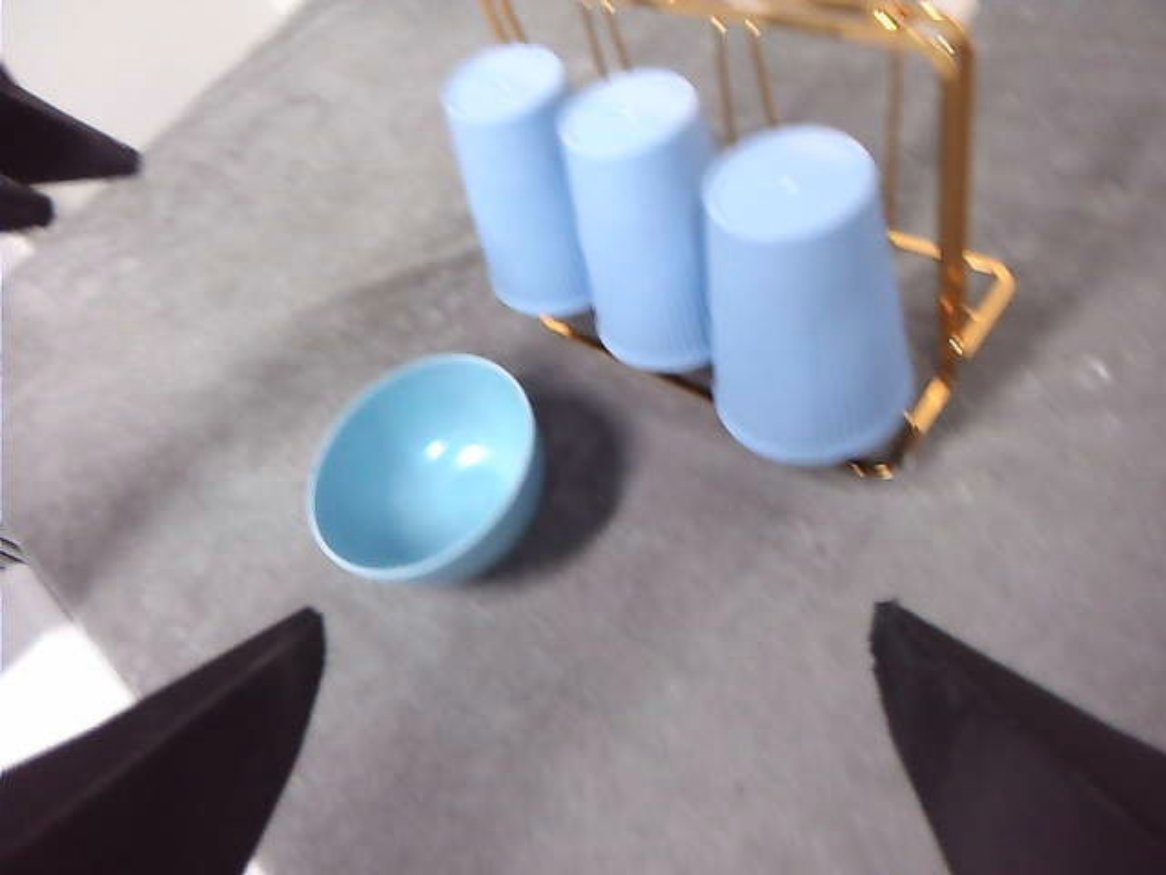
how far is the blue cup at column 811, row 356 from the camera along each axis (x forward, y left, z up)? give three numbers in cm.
(29.3, -7.6, 2.8)
